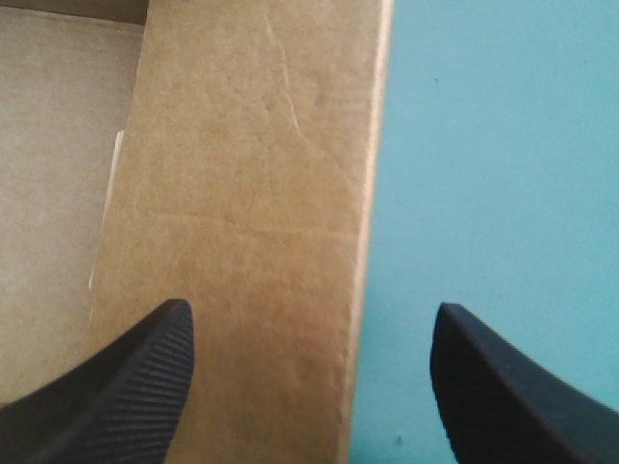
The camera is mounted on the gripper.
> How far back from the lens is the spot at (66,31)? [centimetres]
22 centimetres.
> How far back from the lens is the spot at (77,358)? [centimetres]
20 centimetres.
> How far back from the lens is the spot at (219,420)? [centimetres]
13 centimetres.
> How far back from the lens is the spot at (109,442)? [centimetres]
8 centimetres.
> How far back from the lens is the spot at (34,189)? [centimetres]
21 centimetres.
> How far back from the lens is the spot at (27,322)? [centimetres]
20 centimetres.
